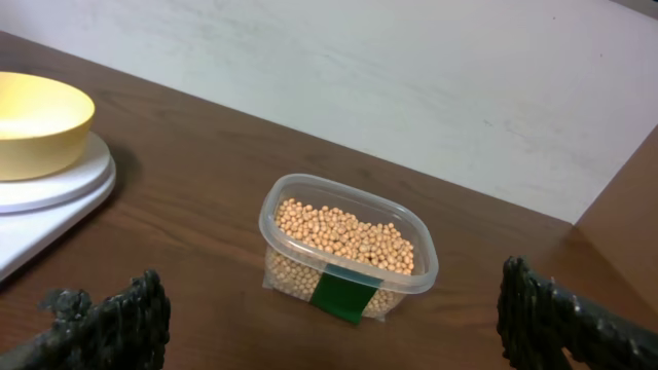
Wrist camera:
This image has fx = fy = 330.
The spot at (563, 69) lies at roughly 559mm from the camera.
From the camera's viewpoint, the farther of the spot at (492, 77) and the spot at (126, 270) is the spot at (492, 77).
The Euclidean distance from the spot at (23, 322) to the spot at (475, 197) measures 636mm.
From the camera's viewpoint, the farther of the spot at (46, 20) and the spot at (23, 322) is the spot at (46, 20).
